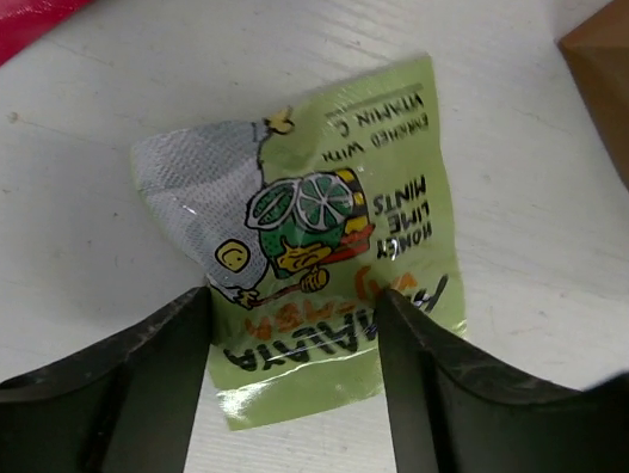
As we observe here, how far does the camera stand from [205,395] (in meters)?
0.165

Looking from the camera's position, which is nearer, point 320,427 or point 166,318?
point 166,318

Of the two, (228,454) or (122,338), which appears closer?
(122,338)

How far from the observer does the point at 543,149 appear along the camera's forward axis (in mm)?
141

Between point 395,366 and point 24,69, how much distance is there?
12.1cm

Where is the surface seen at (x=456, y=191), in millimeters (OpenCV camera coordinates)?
(43, -14, 144)

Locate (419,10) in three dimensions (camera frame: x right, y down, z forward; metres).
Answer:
(0.027, -0.059, 0.123)

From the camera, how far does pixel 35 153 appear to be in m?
0.128

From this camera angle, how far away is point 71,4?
0.113 metres

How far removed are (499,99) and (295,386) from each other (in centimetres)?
10.7

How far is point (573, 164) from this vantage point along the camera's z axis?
0.144 meters

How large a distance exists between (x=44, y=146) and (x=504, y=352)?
164 millimetres

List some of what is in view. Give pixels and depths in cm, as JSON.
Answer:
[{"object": "red packet", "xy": [8, 2], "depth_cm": 11.2}, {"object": "yellow-green packet", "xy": [319, 253], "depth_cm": 13.1}]

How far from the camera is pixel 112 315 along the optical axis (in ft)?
0.492

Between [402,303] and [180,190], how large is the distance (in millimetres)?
65

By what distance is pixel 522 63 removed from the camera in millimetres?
131

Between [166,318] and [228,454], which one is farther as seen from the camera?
[228,454]

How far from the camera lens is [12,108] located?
12.3 centimetres
